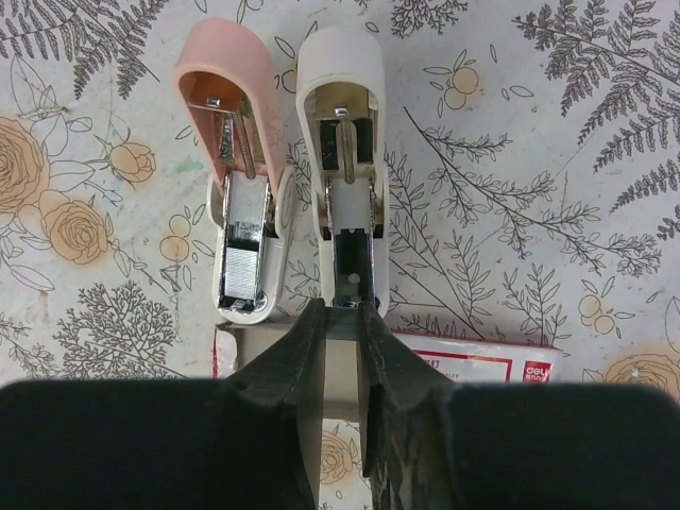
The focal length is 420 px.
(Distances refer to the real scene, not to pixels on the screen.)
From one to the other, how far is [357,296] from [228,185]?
0.198ft

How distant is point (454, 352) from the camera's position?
0.538 ft

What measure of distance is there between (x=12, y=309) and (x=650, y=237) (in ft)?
0.898

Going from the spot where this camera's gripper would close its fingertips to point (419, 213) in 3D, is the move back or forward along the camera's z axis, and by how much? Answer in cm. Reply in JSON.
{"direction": "forward", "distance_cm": 1.9}

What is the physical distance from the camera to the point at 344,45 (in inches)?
3.75

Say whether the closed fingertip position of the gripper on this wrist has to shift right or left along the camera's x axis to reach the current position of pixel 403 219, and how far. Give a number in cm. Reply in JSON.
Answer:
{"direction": "right", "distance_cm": 2.5}

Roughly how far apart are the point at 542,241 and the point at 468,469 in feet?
0.517

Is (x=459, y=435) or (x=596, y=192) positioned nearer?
(x=459, y=435)

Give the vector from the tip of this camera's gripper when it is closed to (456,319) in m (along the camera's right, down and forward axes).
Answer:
(0.048, 0.007, 0.026)

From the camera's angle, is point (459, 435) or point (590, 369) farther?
point (590, 369)

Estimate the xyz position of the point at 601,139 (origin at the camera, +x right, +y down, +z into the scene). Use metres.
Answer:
(0.101, -0.047, 0.160)

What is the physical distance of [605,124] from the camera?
15.9 cm

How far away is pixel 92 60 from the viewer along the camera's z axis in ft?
0.534

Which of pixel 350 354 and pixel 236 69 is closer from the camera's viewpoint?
pixel 236 69

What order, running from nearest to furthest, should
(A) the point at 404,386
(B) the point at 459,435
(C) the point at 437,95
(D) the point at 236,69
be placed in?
(B) the point at 459,435 < (A) the point at 404,386 < (D) the point at 236,69 < (C) the point at 437,95

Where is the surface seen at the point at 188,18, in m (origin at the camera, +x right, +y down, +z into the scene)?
(-0.060, -0.093, 0.159)

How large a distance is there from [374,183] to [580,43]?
0.097 metres

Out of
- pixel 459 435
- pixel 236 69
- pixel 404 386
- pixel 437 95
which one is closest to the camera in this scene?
pixel 459 435

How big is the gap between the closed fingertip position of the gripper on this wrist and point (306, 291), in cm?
3.1

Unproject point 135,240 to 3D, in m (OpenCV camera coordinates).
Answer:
(-0.088, -0.008, 0.175)

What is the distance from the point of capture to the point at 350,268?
14.9cm

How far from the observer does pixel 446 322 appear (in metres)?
0.176

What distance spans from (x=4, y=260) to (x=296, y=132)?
139 mm

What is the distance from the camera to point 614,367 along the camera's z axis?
0.176m

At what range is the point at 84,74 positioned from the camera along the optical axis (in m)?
0.164

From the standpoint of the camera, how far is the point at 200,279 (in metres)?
0.177

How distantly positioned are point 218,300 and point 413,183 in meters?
0.090
